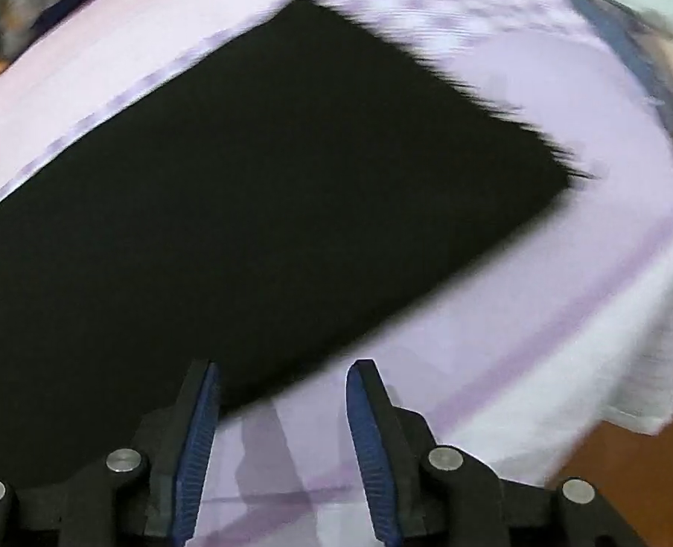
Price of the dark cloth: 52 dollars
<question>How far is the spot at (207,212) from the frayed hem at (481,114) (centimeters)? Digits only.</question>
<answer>12.2</answer>
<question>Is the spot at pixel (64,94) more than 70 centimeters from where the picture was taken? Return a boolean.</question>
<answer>False</answer>
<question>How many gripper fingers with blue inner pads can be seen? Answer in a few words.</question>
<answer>Two gripper fingers</answer>
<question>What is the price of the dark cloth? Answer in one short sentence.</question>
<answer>The dark cloth costs 52 dollars.</answer>
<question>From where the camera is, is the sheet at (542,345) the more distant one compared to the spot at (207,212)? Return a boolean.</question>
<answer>False</answer>
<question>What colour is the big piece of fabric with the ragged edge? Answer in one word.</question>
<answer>Black</answer>
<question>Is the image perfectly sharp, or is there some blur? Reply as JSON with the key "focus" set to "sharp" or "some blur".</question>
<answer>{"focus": "some blur"}</answer>
